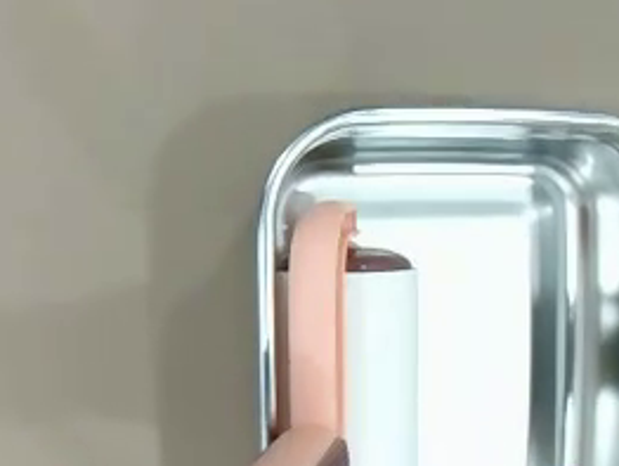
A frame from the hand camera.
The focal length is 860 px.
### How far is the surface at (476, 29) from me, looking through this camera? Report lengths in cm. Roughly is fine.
28 cm.

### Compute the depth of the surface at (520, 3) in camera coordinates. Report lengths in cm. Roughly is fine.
28 cm.

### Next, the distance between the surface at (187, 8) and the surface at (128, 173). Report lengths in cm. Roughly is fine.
6 cm.

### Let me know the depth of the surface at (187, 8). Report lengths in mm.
265 mm.

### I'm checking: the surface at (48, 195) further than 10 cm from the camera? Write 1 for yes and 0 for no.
1

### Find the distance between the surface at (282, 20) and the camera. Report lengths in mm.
270 mm.

